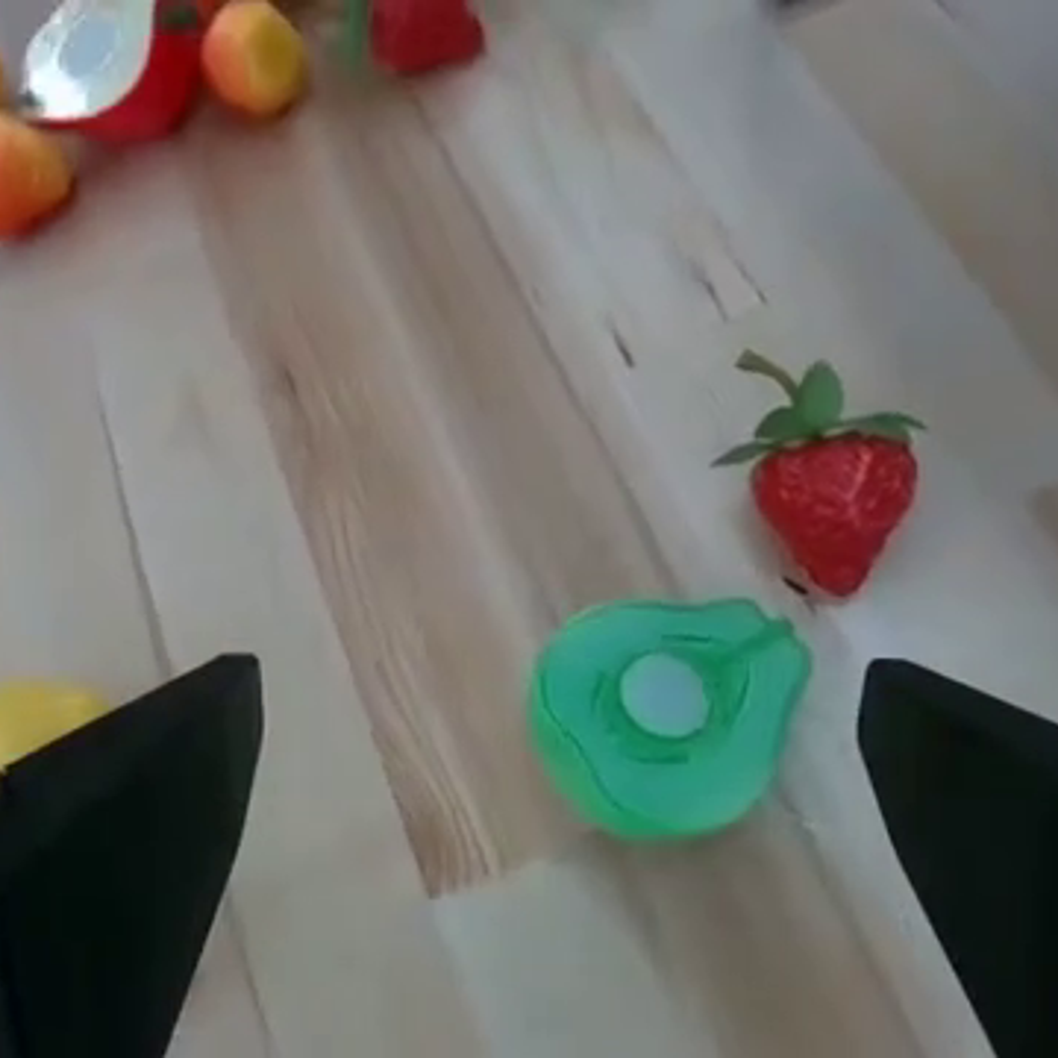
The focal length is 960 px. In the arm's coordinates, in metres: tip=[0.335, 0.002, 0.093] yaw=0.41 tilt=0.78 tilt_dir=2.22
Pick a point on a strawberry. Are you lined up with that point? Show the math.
Strawberry: at (827, 489)
Where the gripper would land if it went straight down: (625, 782)
Error right in the picture: about 0.044 m
Error up in the picture: about 0.056 m
Picture right, in the arm's axes = (cos(yaw), sin(yaw)) = (cos(0.41), sin(0.41)) = (0.917, 0.399)
Picture up, in the arm's axes = (-sin(yaw), cos(yaw)) = (-0.399, 0.917)
Move = error right * picture right + error up * picture up = 0.044 * (0.917, 0.399) + 0.056 * (-0.399, 0.917) = (0.018, 0.069) m
Goal = tip + move = (0.335, 0.002) + (0.018, 0.069) = (0.353, 0.071) m
Distance to move = sqrt(0.018^2 + 0.069^2) = 0.071 m
Lined up (within 0.02 m)? 0.071 >= 0.02, so no
